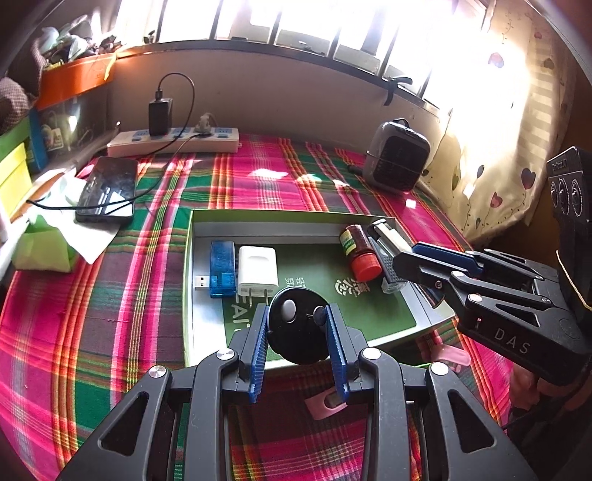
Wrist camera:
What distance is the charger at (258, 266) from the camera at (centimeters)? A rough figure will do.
The depth of the charger at (258, 266) is 19 centimeters.
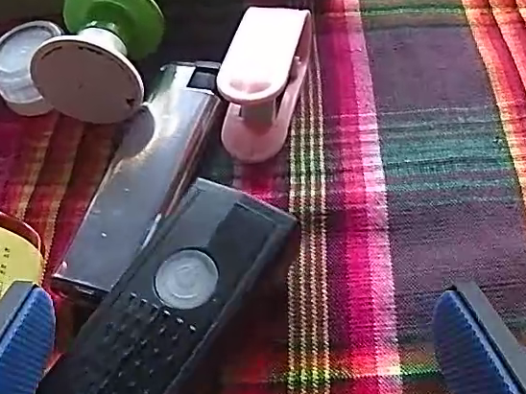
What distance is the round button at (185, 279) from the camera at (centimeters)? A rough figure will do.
The depth of the round button at (185, 279) is 11 centimeters.
